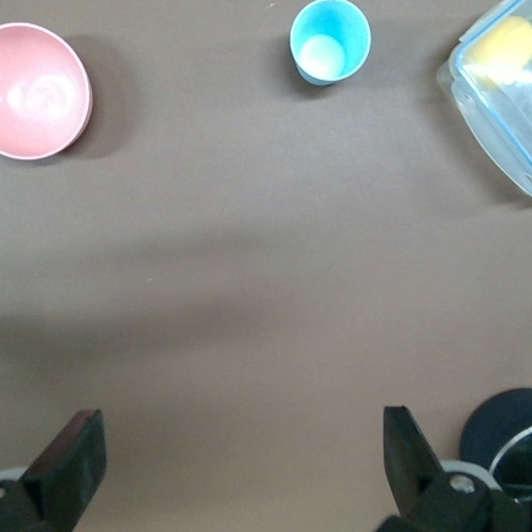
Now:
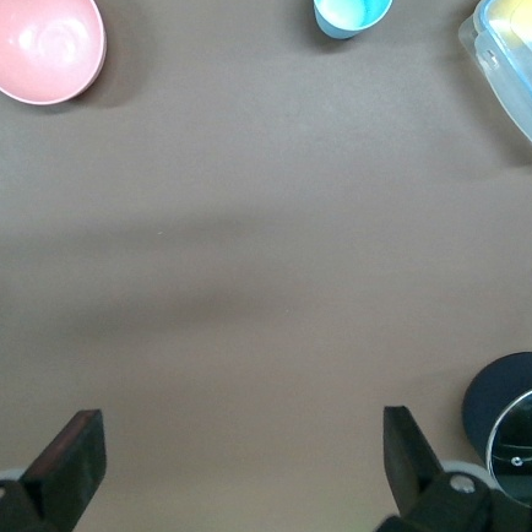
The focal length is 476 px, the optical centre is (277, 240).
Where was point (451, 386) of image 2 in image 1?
[447, 425]
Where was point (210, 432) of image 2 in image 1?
[204, 478]
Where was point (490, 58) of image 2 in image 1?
[467, 101]
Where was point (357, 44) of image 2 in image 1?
[338, 90]
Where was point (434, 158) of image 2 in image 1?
[419, 198]
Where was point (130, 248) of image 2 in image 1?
[120, 295]
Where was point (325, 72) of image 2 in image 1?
[308, 118]
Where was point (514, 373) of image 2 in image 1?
[509, 411]
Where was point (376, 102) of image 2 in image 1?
[359, 145]
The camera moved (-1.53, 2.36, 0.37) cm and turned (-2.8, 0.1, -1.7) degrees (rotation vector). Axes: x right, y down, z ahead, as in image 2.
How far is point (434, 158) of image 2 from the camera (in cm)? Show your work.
In image 1: (419, 198)
Lens distortion: small
With the camera's turn undone = (419, 198) rotated by (2.8, -0.1, 1.7) degrees = (420, 179)
Disparity in y = 179 − 158 = 21 px
Pixels from centre = 179 − 240 = -61 px
Depth = (focal length × move down − pixels from centre × move ahead) / disparity = (476 × 2.36 − (-61) × 0.37) / 21 = (1123.36 − (-22.57)) / 21 = 1145.93 / 21 = 54.6 cm
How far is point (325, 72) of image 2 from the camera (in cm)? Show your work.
In image 1: (308, 118)
Lens distortion: small
With the camera's turn undone = (308, 118) rotated by (2.8, -0.1, 1.7) degrees = (312, 94)
Disparity in y = 94 − 72 = 22 px
Pixels from centre = 94 − 240 = -146 px
Depth = (focal length × move down − pixels from centre × move ahead) / disparity = (476 × 2.36 − (-146) × 0.37) / 22 = (1123.36 − (-54.02)) / 22 = 1177.38 / 22 = 53.5 cm
